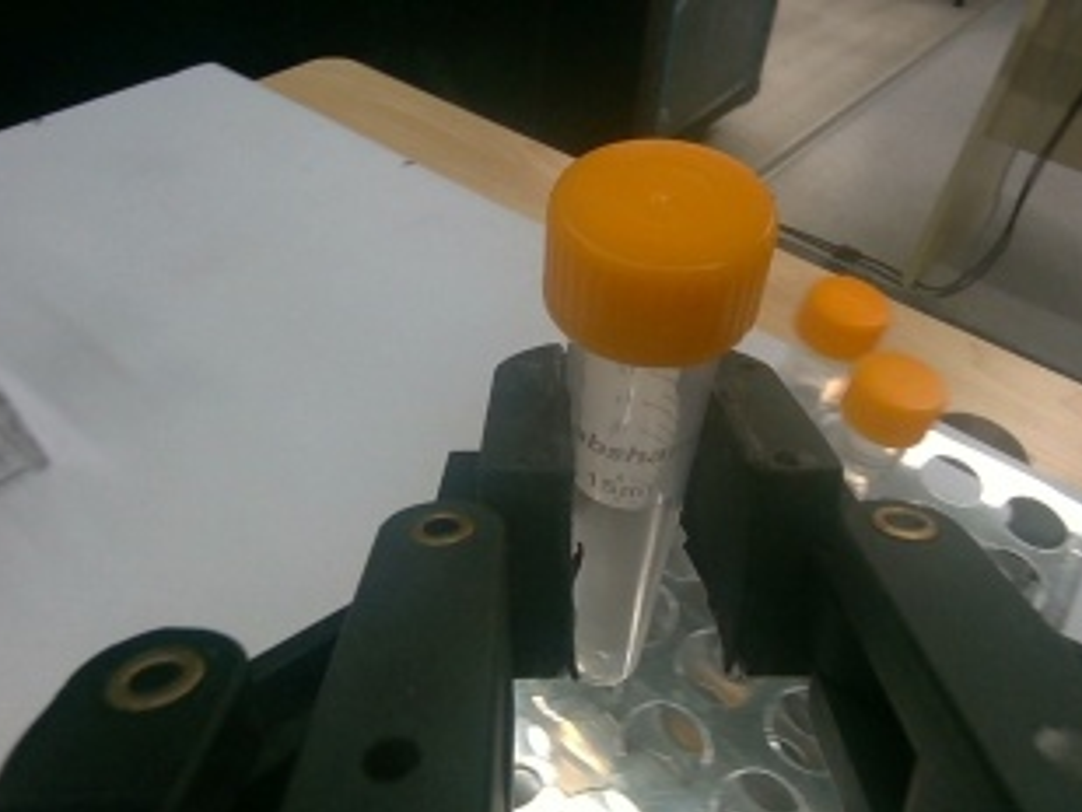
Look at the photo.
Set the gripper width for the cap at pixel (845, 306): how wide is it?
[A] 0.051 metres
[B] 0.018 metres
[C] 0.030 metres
B
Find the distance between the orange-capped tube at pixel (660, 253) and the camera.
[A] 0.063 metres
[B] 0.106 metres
A
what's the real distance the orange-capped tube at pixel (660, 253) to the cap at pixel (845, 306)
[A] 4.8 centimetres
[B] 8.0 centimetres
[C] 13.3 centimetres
C
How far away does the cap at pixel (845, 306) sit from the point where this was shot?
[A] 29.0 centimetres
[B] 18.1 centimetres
B
